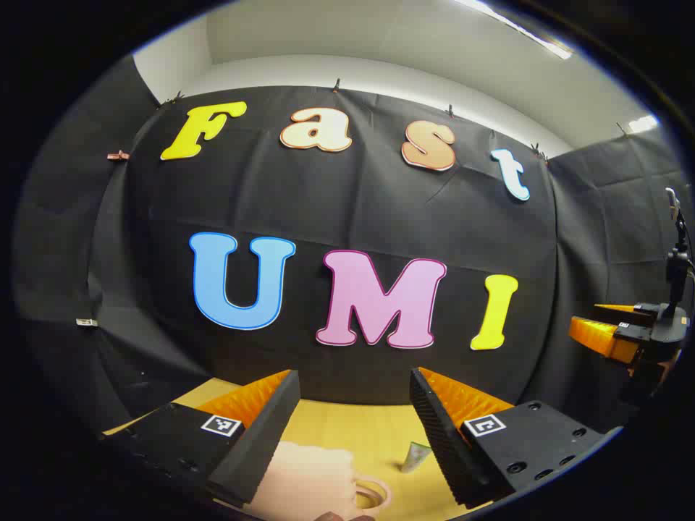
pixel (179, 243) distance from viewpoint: 63.1cm.
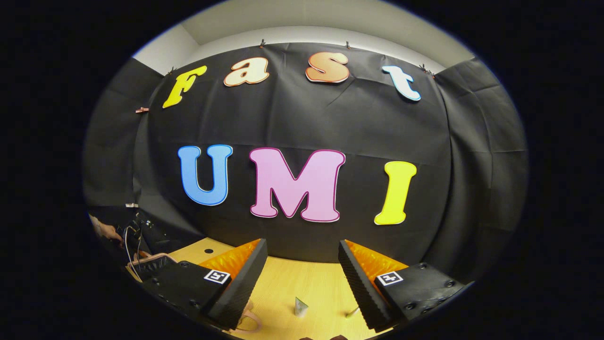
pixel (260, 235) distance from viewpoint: 55.0cm.
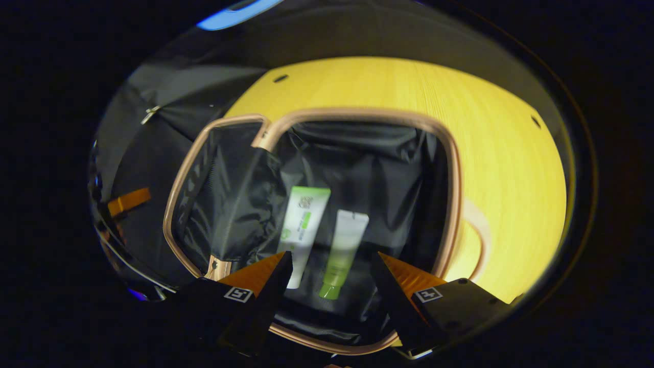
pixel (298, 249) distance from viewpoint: 19.4cm.
